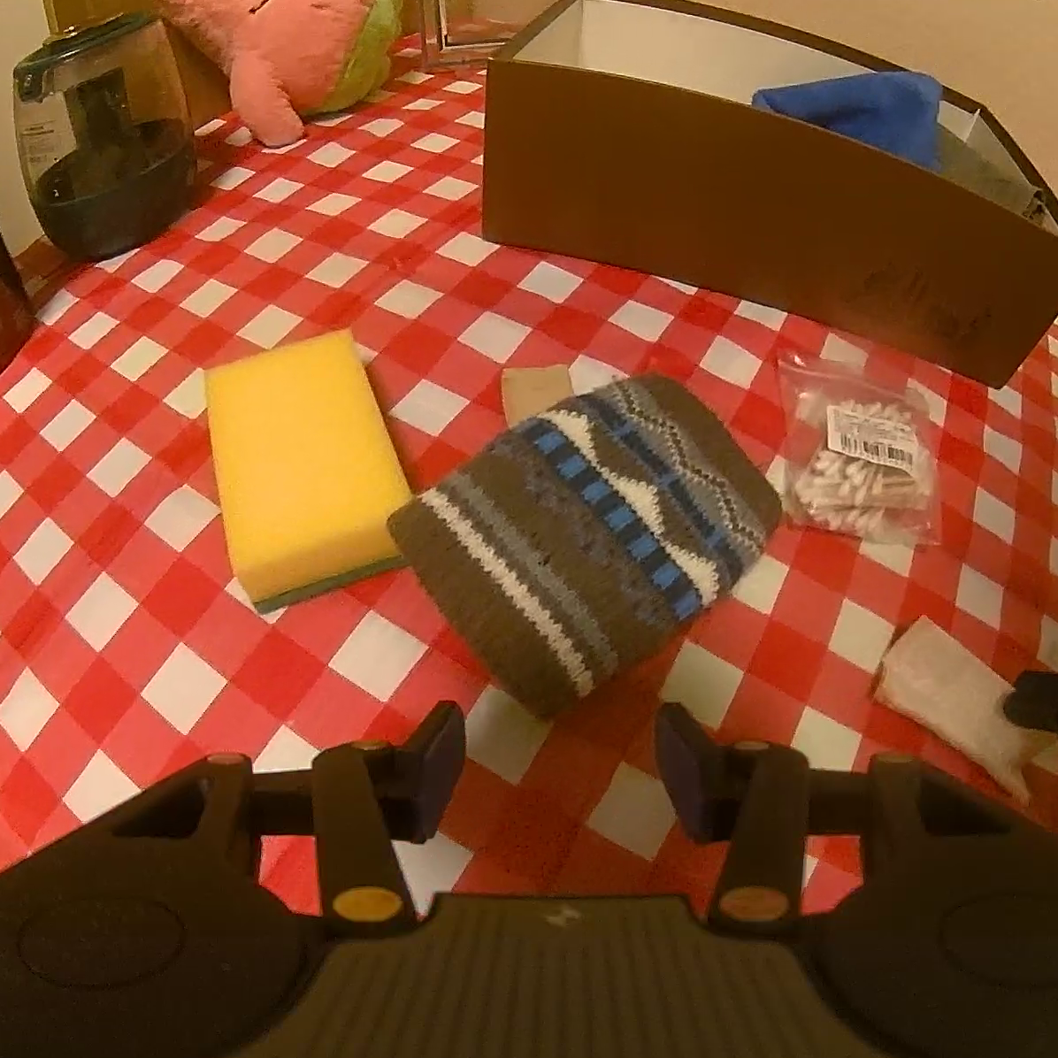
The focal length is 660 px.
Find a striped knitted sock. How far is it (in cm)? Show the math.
Position in the image: (617, 512)
Endpoints: (517, 426), (670, 637)
Size in pixels = sqrt((670 - 517)^2 + (637 - 426)^2) = 261 px
Real size ≈ 8.9 cm
Depth = focal length * real size / size in pixels = 660 * 8.9 / 261 = 22.5 cm
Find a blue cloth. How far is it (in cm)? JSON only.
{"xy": [882, 109], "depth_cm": 35.3}
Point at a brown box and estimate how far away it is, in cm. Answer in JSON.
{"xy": [632, 149], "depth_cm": 27.9}
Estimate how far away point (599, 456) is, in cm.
23.3
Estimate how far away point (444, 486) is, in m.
0.215
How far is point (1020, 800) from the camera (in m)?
0.213
